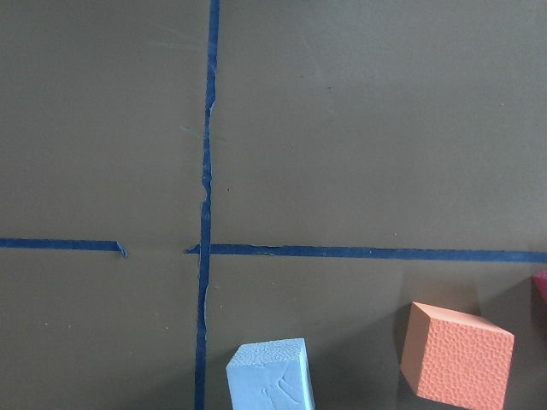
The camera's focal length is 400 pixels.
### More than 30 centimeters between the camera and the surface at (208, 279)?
yes

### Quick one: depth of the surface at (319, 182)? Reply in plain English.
From the viewpoint of this photo, the surface at (319, 182) is 36.8 centimeters away.

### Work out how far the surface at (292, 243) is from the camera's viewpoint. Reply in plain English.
The estimated depth of the surface at (292, 243) from the camera is 36.8 centimeters.

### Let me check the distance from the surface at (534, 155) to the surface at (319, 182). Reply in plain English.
Between the surface at (534, 155) and the surface at (319, 182), the distance is 19.0 centimeters.

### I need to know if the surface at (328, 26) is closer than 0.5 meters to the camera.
yes

